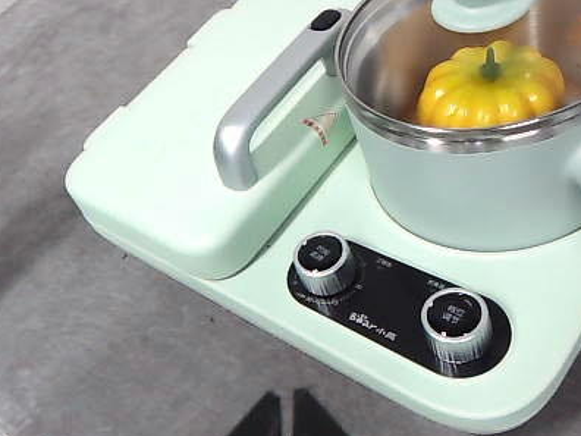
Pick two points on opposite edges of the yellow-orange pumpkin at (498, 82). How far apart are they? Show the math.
Actual size ≈ 7.7 cm
Edge pixels: (416, 100), (560, 70)
Size in the image = √((560 - 416)² + (100 - 70)²) = 147 px
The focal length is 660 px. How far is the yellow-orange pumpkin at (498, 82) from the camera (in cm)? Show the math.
Distance = focal length · actual size / size in the image = 660 · 7.7 / 147 = 34.6 cm
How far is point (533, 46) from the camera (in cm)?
34.9
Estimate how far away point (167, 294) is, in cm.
49.4
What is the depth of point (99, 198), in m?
0.449
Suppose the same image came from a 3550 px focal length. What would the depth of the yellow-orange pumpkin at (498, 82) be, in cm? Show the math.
Distance = focal length · actual size / size in the image = 3550 · 7.7 / 147 = 186.0 cm
